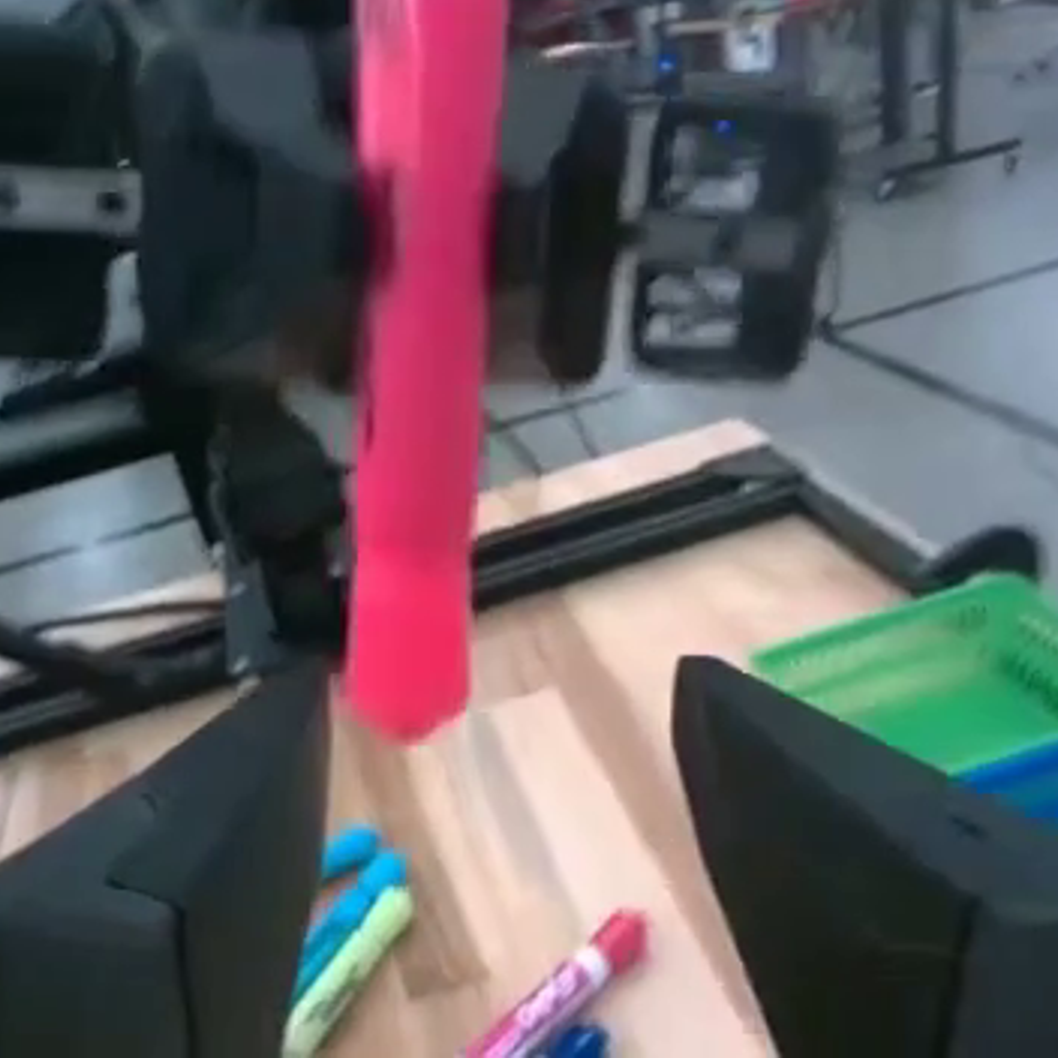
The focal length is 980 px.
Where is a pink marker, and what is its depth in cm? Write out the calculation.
Position in the image: (410, 542)
Endpoints: (366, 357), (486, 359)
Size in the image = √((486 − 366)² + (359 − 357)²) = 120 px
Physical size ≈ 1.4 cm
Distance from the camera = focal length × physical size / size in the image = 980 × 1.4 / 120 = 11.4 cm
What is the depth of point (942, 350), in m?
2.894
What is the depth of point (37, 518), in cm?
335.7
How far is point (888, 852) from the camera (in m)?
0.066
